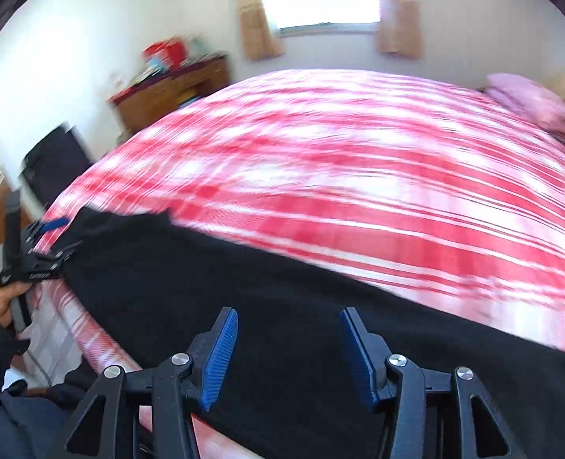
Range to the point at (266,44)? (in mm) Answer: That's 1728 mm.
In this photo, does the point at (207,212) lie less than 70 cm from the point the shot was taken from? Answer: Yep.
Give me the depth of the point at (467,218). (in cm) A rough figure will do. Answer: Close to 22 cm.
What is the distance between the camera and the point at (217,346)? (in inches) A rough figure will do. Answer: 3 in.
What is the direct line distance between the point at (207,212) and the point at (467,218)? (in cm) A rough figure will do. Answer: Roughly 31 cm in a straight line.
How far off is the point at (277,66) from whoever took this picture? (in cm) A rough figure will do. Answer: Depth: 194 cm.
